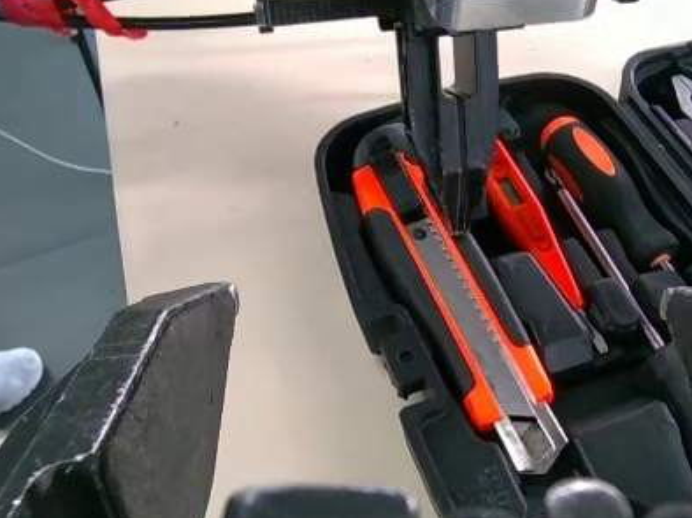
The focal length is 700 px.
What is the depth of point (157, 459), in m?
0.069
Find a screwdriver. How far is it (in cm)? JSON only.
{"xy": [587, 167], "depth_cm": 29.2}
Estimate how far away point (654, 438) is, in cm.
22.3
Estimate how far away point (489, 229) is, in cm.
28.9
